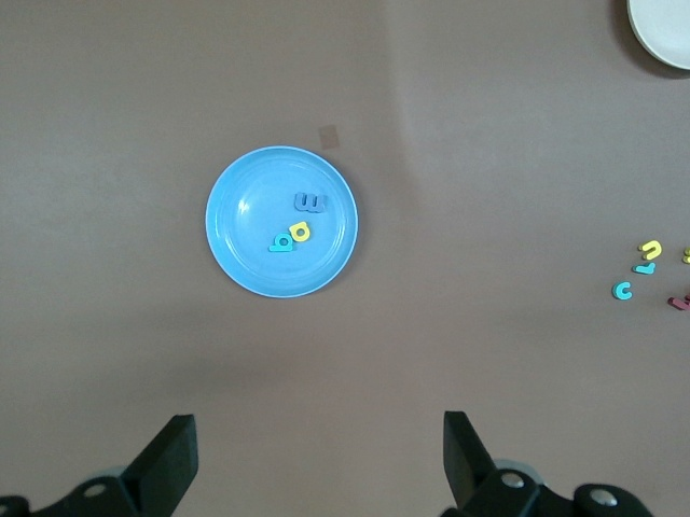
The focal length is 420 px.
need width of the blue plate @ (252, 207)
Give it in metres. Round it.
about 0.20 m
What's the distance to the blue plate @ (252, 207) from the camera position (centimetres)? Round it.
about 56 cm
